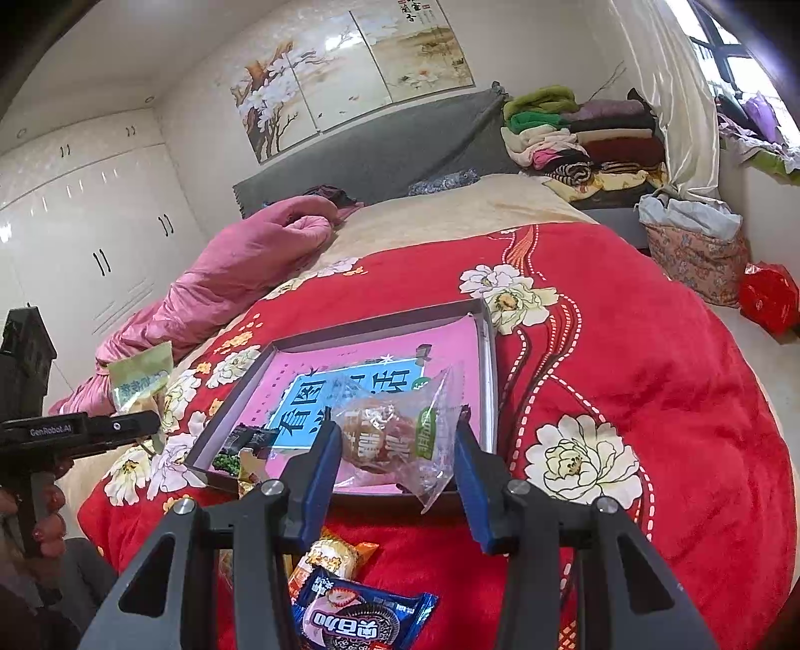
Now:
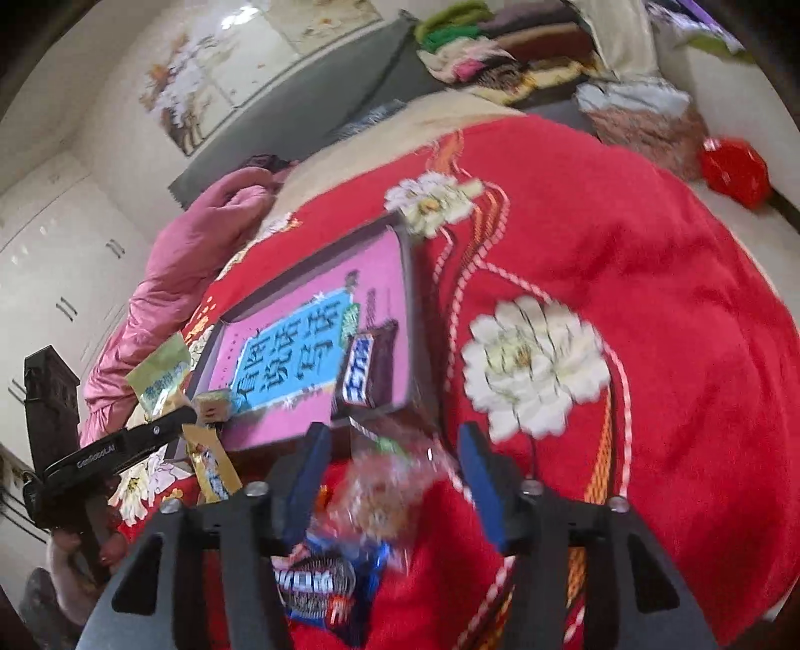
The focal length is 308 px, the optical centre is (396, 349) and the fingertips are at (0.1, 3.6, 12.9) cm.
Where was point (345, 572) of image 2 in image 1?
[390, 623]
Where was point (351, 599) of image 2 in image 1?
[391, 645]
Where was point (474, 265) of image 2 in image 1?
[546, 374]
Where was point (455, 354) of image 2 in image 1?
[520, 452]
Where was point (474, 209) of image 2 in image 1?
[549, 318]
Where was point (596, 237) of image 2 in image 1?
[649, 371]
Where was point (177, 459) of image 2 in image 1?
[196, 467]
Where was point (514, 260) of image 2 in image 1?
[579, 378]
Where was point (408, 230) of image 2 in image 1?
[489, 322]
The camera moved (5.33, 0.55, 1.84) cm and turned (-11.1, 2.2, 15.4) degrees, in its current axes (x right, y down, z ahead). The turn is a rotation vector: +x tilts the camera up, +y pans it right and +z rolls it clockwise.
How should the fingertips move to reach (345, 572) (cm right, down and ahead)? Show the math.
Same point in image 1: (390, 623)
Lens distortion: too large to triangulate
Depth by eye ~ 12.3 cm
Right of the camera ~ -2.6 cm
Down from the camera ~ 11.2 cm
Offset = (right, down, depth) - fingertips = (-2.6, 11.2, 12.3) - (0.1, 3.6, 12.9) = (-2.7, 7.6, -0.6) cm
Between the fingers? no
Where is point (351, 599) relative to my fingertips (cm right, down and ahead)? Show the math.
Same point in image 1: (391, 645)
Lens distortion: too large to triangulate
Depth by eye ~ 11.4 cm
Right of the camera ~ -2.3 cm
Down from the camera ~ 12.4 cm
Offset = (right, down, depth) - fingertips = (-2.3, 12.4, 11.4) - (0.1, 3.6, 12.9) = (-2.4, 8.8, -1.5) cm
Between the fingers? no
